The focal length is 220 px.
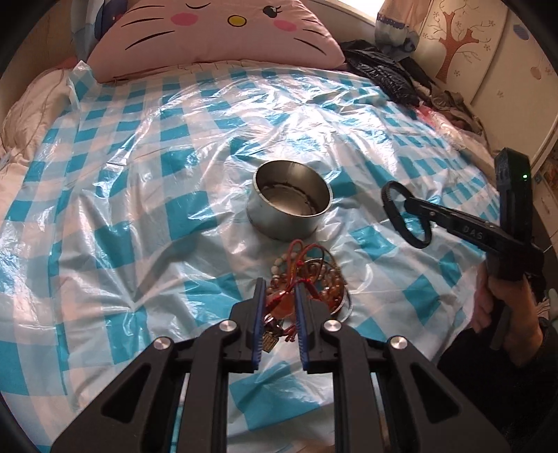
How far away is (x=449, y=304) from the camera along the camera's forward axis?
22.3cm

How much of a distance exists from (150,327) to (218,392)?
161 millimetres

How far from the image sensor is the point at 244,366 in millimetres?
65

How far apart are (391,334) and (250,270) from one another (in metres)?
0.168

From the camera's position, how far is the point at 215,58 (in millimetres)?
575

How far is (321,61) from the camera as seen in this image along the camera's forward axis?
691 millimetres

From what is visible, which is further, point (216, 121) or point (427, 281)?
point (216, 121)

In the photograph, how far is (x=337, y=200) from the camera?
31.6 centimetres

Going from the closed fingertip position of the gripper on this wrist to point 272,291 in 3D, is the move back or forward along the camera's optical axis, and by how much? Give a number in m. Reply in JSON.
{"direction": "forward", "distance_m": 0.080}

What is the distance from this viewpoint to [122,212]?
21.9 cm

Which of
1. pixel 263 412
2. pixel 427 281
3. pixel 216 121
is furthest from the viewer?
pixel 216 121

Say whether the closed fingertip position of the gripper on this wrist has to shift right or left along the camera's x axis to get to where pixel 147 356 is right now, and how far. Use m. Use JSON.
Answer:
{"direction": "left", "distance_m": 0.046}

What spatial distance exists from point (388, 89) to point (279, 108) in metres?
0.655

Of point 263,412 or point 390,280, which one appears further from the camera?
point 390,280

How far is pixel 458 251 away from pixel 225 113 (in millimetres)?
538

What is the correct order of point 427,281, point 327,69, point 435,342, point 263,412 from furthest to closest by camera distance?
point 327,69, point 427,281, point 435,342, point 263,412

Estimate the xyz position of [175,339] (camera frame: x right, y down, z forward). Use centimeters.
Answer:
(-9.2, 9.4, 15.7)

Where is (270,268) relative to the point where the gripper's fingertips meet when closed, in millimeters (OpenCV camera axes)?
(-10, 3, 99)

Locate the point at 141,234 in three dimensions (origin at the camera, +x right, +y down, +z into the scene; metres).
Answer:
(-0.163, 0.001, 0.215)

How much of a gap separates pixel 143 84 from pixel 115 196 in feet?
1.770

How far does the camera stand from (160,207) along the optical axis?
0.229 meters

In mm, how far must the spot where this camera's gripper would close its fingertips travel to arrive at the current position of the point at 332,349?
66

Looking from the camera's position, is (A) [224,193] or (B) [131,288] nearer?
(B) [131,288]

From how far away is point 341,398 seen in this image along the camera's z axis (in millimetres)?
45

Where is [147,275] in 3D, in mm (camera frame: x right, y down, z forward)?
(-142, 45, 196)

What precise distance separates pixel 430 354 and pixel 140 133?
58.5 centimetres

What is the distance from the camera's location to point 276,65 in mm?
638
